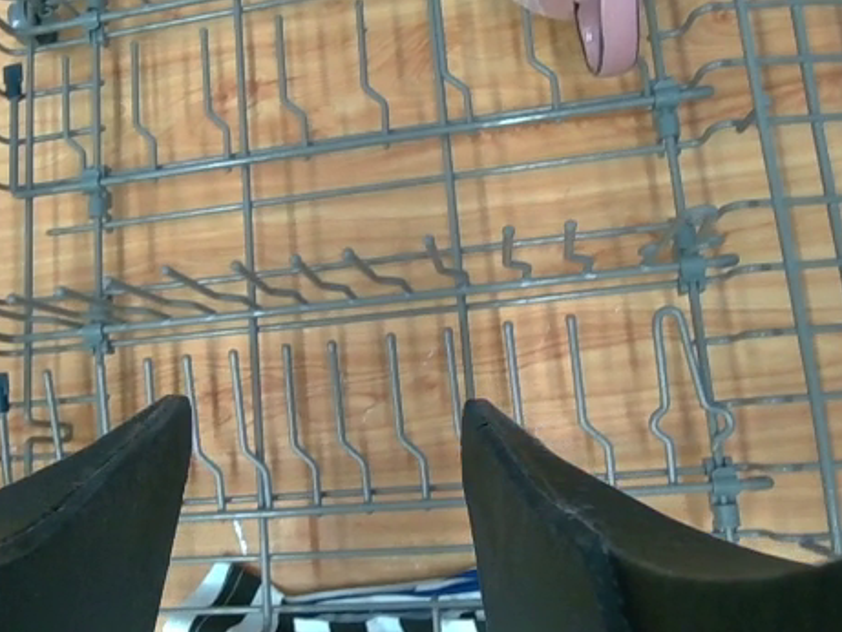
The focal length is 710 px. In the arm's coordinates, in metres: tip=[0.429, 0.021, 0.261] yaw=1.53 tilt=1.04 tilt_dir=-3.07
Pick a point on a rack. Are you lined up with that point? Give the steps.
Rack: pixel (269, 168)
Spot straight below the gripper: (429, 433)
Error right in the image ~ -0.092 m
Error up in the image ~ 0.155 m
Image right, in the arm's axes = (cos(yaw), sin(yaw)) = (cos(1.53), sin(1.53)) = (0.041, 0.999)
Image up, in the arm's axes = (-sin(yaw), cos(yaw)) = (-0.999, 0.041)
Move = error right * image right + error up * image up = -0.092 * (0.041, 0.999) + 0.155 * (-0.999, 0.041) = (-0.159, -0.086) m
New position = tip + move = (0.429, 0.021) + (-0.159, -0.086) = (0.270, -0.065) m
Length of the move = sqrt((-0.159)**2 + (-0.086)**2) = 0.181 m
Lined up (within 0.02 m)? 0.181 >= 0.02, so no
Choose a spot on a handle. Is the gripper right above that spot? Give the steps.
Handle: pixel (609, 4)
Spot straight below the gripper: (429, 433)
Error right in the image ~ 0.086 m
Error up in the image ~ 0.171 m
Image right, in the arm's axes = (cos(yaw), sin(yaw)) = (cos(1.53), sin(1.53)) = (0.041, 0.999)
Image up, in the arm's axes = (-sin(yaw), cos(yaw)) = (-0.999, 0.041)
Move = error right * image right + error up * image up = 0.086 * (0.041, 0.999) + 0.171 * (-0.999, 0.041) = (-0.167, 0.093) m
New position = tip + move = (0.429, 0.021) + (-0.167, 0.093) = (0.262, 0.114) m
Length of the move = sqrt((-0.167)**2 + 0.093**2) = 0.191 m
Lined up (within 0.02 m)? 0.191 >= 0.02, so no
